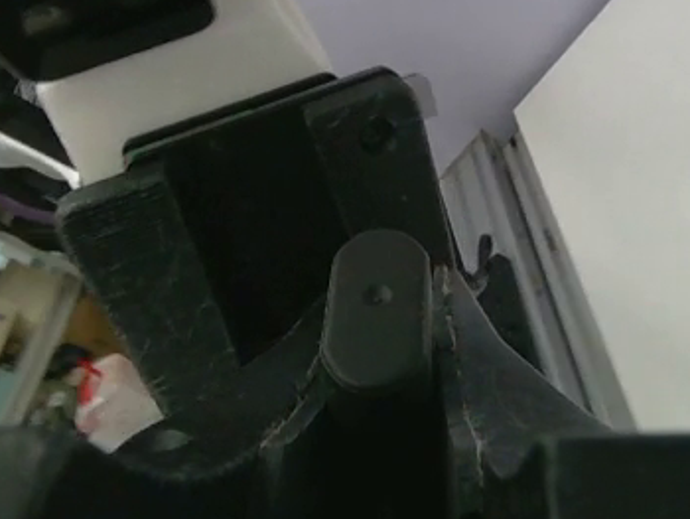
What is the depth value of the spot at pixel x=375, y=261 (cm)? roughly 10.5 cm
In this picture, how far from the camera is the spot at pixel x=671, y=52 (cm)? roughly 57.9 cm
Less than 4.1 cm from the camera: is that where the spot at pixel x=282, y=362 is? no
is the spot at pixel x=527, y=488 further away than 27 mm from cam yes
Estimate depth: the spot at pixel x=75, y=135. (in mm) roughly 170 mm
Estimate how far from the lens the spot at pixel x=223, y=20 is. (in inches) roughly 6.4 in
